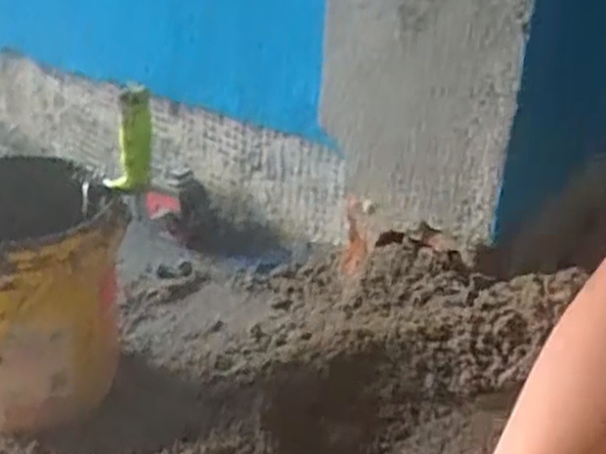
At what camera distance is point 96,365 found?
0.831 meters

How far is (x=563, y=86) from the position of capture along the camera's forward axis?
73.6cm

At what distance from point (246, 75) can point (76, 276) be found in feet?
2.005

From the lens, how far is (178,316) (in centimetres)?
106.7

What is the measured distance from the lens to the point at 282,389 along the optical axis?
0.774 metres

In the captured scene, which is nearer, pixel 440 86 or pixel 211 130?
pixel 440 86

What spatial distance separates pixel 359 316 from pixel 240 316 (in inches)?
9.78

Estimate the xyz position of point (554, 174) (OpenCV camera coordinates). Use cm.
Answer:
(27.9, -5.9, 87.9)

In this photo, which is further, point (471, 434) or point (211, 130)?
point (211, 130)

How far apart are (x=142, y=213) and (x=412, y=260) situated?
1.530ft

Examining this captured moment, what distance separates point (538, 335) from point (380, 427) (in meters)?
0.175

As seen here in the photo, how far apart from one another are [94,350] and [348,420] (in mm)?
278

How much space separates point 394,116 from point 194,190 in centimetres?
42.4

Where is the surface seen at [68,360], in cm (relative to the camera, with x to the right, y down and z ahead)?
(-25.1, 14.4, 83.0)

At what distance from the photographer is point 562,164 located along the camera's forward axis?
33.85 inches

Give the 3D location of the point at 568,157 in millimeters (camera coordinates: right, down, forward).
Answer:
(285, -75, 852)

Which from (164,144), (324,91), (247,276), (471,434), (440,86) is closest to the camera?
(471,434)

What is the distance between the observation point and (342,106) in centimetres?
102.5

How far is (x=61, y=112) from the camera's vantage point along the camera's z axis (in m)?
1.390

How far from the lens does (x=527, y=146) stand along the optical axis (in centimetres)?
84.7

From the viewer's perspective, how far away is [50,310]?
2.583 feet

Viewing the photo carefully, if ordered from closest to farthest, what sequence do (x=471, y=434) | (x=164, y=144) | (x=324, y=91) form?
(x=471, y=434) < (x=324, y=91) < (x=164, y=144)

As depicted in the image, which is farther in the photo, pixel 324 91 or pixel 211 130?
pixel 211 130
